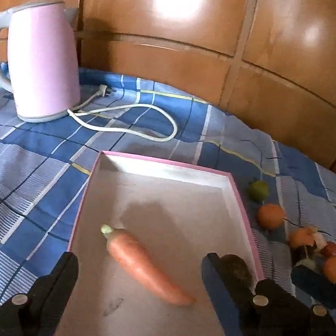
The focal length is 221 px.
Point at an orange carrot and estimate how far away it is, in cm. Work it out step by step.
Position in the image: (145, 270)
Endpoints: (133, 278), (151, 261)
Span in pixels = √((151 − 133)² + (278 − 261)²) = 25 px
Real span ≈ 2.1 cm
Distance = focal length × real span ÷ span in pixels = 221 × 2.1 ÷ 25 = 18.6 cm
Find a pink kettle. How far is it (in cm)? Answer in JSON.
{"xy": [44, 62], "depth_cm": 31.3}
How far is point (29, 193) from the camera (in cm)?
25.9
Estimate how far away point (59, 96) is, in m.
0.371
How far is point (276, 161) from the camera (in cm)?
38.0
